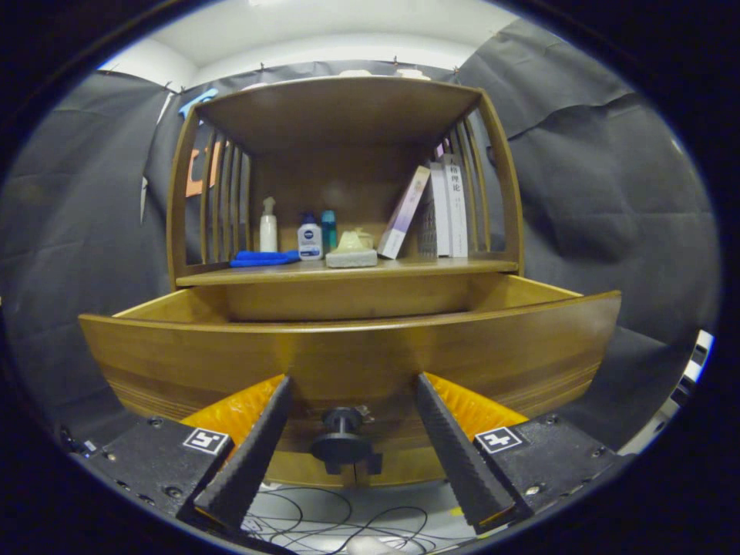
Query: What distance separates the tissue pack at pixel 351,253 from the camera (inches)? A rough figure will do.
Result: Roughly 13 inches.
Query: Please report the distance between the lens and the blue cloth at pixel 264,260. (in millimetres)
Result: Around 496 millimetres.
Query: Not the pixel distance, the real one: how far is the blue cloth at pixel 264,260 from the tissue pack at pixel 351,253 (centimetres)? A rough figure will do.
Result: Estimated: 26 centimetres.
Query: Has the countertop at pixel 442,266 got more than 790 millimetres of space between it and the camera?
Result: no
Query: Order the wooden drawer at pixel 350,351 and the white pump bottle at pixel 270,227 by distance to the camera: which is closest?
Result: Going with the wooden drawer.
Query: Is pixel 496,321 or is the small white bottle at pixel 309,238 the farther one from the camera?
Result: The small white bottle at pixel 309,238 is deeper.
